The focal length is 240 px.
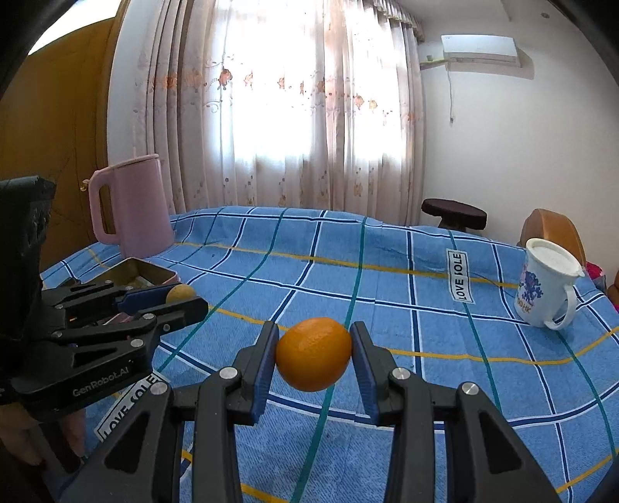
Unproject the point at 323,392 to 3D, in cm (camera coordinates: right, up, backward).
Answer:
(0.9, -10.1, -17.3)

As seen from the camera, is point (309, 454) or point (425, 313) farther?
point (425, 313)

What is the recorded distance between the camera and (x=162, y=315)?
0.12 m

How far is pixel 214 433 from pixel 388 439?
13.7 cm

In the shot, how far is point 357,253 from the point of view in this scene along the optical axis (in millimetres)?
364

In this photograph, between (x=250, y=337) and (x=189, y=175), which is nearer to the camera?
(x=250, y=337)

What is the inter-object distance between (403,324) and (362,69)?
1.85 meters

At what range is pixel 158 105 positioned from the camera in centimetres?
68.2

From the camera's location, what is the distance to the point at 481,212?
1.61m

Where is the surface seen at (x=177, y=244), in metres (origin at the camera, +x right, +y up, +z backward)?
(-0.300, 0.048, -0.467)

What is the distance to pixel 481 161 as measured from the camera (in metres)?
1.67

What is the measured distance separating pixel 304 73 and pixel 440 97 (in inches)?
62.63

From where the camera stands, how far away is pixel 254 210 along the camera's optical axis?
46.5cm

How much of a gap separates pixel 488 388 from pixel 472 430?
164 millimetres

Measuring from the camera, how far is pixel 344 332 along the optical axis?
0.11 metres

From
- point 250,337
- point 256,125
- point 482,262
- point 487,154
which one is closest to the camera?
point 250,337

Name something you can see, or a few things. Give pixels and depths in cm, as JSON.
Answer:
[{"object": "orange", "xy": [314, 353], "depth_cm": 9.9}]

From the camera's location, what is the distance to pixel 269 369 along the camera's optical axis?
0.294ft
